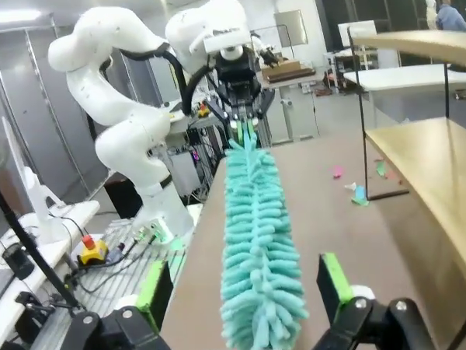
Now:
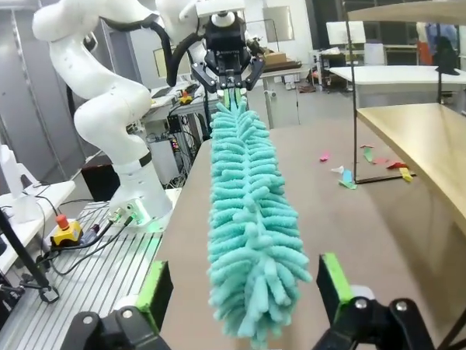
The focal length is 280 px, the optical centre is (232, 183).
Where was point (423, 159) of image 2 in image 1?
[424, 186]
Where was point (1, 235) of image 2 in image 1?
[28, 255]
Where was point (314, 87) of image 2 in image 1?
[330, 90]
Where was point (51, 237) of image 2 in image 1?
[78, 256]
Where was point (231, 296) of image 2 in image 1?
[240, 330]
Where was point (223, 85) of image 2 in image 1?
[235, 116]
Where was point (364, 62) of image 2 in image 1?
[378, 62]
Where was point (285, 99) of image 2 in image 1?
[302, 104]
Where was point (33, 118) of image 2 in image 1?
[53, 134]
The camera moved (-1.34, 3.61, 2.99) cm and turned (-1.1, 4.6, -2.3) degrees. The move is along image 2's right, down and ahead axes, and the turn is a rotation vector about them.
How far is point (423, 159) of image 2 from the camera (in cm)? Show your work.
In image 1: (424, 186)
Lens distortion: too large to triangulate
Estimated depth ~ 27.9 cm
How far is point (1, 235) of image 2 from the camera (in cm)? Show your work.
In image 1: (28, 255)
Lens distortion: too large to triangulate
Estimated depth ~ 70.8 cm
